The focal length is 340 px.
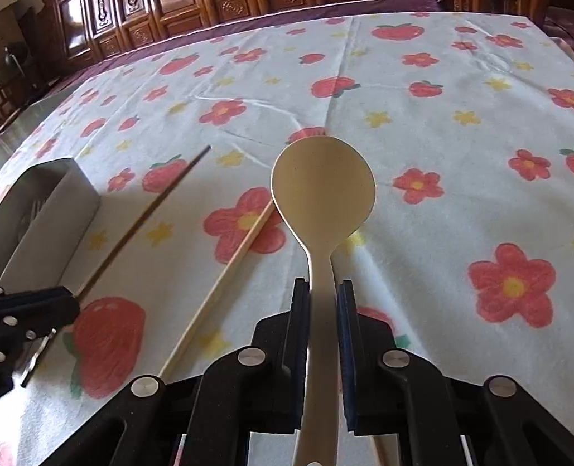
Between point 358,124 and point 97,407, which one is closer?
point 97,407

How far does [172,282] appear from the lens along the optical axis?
0.228m

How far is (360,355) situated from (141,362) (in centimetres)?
16.3

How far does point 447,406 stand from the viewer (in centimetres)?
6.1

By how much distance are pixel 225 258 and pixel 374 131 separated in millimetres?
163

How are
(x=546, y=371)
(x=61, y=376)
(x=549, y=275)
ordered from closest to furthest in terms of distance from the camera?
(x=546, y=371), (x=549, y=275), (x=61, y=376)

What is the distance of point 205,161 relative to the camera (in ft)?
1.022

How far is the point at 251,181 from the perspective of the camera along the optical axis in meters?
0.275

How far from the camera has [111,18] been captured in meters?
1.248

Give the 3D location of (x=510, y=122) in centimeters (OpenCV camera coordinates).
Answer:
(19.6, -9.6, 24.5)

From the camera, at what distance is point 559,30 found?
1.679ft

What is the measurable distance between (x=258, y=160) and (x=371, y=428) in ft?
0.818

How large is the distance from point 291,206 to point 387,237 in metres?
0.076

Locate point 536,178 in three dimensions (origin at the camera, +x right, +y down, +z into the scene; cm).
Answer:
(18.2, -3.7, 20.1)

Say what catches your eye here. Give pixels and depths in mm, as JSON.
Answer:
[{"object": "spoon", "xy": [323, 193], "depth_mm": 168}, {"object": "table", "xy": [435, 98], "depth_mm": 290}]

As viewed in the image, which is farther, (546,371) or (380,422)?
(546,371)

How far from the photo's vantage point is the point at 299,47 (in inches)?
17.86

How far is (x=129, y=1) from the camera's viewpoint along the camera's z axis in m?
1.179
